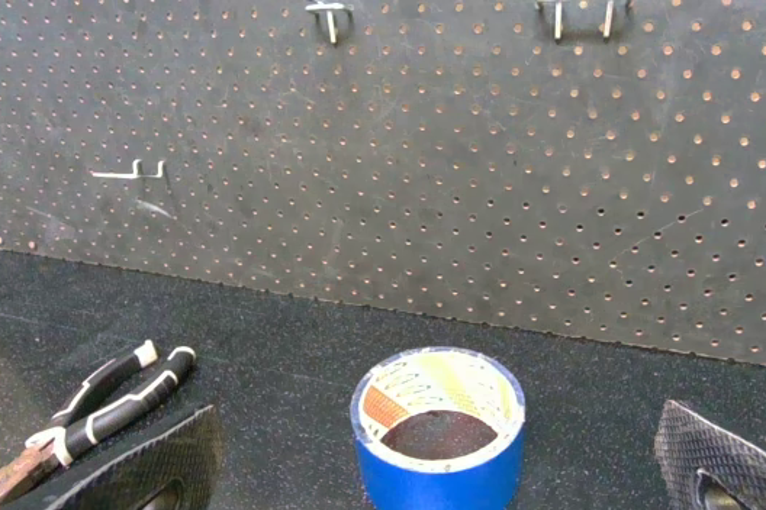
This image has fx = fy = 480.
closest to end effector among the tape roll @ <441, 433> and the pliers @ <121, 416>: the tape roll
